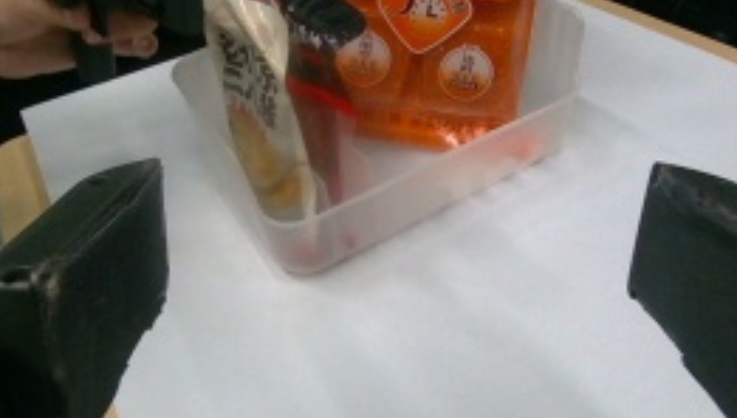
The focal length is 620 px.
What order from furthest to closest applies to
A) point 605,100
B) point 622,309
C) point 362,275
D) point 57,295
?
point 605,100, point 362,275, point 622,309, point 57,295

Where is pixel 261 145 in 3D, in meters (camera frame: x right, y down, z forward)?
(-0.056, -0.033, 0.318)

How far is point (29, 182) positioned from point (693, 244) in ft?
1.63

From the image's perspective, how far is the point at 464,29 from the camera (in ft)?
1.30

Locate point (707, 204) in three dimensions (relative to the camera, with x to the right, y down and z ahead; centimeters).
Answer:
(4.1, -0.1, 7.7)

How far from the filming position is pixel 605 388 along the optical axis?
29.4 cm

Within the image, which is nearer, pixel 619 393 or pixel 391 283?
pixel 619 393

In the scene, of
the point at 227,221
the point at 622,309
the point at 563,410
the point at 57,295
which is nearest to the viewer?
the point at 57,295

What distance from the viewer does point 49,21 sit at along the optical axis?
13.13 inches

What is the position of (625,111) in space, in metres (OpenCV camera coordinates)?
(0.186, -0.071, 0.452)

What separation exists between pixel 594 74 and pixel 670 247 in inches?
17.50

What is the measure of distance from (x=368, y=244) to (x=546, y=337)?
111mm

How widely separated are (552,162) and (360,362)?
196mm

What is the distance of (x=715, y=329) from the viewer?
77 millimetres

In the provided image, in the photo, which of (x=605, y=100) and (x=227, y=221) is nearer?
(x=227, y=221)

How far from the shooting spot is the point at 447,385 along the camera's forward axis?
0.987 feet

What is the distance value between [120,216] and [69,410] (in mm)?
22

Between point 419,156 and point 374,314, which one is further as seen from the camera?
point 419,156

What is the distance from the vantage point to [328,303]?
343 millimetres

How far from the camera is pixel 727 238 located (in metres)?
0.07

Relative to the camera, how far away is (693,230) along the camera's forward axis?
0.08m

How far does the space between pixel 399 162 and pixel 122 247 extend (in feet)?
1.17

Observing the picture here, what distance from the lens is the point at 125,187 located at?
0.08 metres
